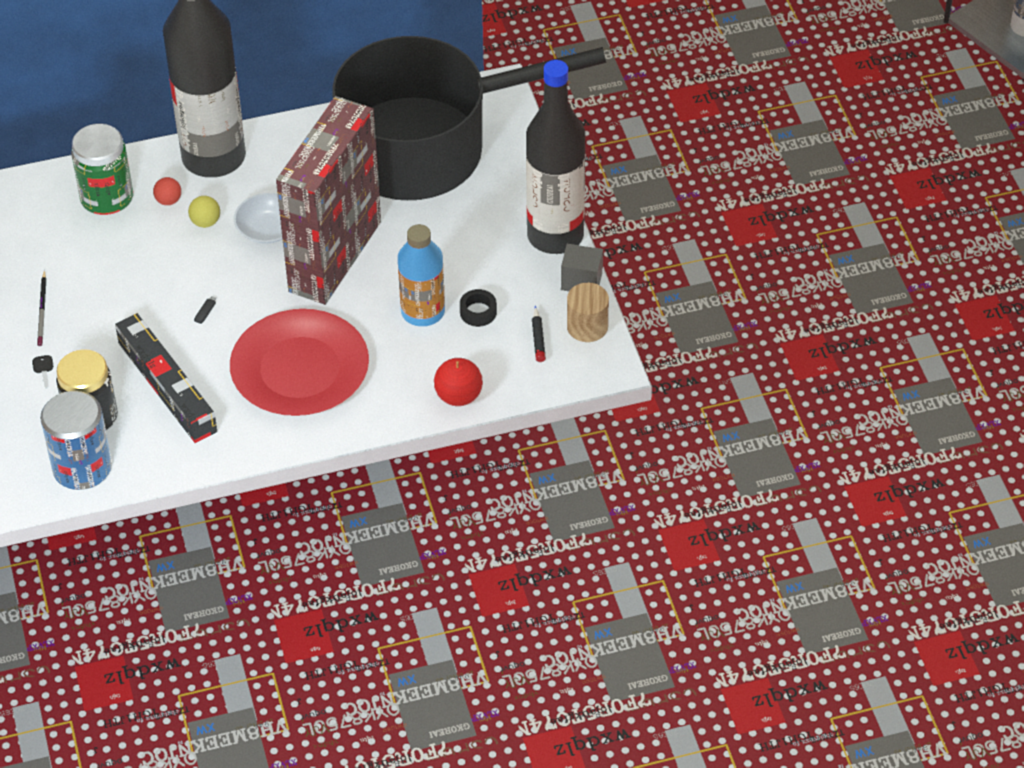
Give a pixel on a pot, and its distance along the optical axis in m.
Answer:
(429, 109), 3.813 m

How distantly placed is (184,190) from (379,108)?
0.30 metres

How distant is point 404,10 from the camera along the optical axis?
4.08m

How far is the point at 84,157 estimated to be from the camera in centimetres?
361.6

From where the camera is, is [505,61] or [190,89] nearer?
[190,89]

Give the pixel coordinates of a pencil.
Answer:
(41, 310)

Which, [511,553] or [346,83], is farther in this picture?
[511,553]

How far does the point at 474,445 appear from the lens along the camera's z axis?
14.641ft

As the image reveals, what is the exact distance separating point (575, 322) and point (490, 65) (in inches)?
61.99

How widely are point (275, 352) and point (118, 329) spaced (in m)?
0.20

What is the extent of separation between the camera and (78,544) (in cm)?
434.6

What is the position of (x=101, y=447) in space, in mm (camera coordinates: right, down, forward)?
(-499, 77, 3369)

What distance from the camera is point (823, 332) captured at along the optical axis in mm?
4606

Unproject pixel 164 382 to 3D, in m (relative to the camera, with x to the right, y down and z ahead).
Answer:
(-0.434, -0.002, 3.461)

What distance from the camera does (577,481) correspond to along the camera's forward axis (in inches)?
173.78

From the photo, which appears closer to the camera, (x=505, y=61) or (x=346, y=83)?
(x=346, y=83)

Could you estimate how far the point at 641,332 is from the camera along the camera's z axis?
4610 millimetres

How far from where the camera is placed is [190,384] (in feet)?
11.35

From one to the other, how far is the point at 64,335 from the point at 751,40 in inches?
74.10
